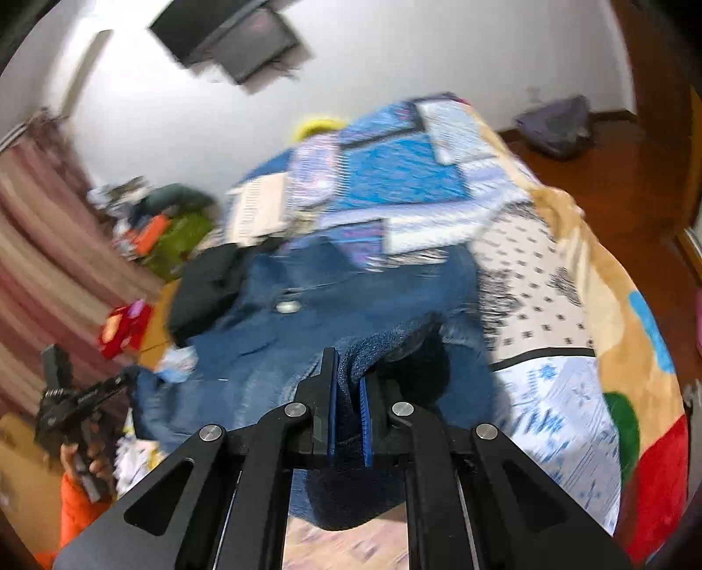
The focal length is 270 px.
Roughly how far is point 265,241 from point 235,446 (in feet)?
1.700

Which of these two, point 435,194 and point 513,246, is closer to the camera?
point 513,246

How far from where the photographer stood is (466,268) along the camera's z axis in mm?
221

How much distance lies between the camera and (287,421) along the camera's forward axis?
0.072m

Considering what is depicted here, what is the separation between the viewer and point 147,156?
1349mm

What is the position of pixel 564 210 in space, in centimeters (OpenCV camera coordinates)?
(27.6, -9.9, 24.2)

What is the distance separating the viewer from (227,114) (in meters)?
1.197

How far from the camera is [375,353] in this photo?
0.351 ft

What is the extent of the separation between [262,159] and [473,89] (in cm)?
127.0

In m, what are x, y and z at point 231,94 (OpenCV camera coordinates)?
(-0.609, -1.065, 1.097)

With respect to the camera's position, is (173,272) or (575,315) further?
(173,272)

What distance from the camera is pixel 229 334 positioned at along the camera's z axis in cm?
41.5

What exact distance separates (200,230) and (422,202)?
1.697 meters

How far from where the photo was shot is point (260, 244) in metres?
0.539

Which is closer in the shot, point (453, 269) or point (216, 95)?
point (453, 269)

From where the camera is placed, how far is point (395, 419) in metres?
0.074

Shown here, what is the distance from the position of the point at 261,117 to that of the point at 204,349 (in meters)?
1.344

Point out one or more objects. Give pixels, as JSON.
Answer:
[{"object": "patterned blanket", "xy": [571, 395]}]
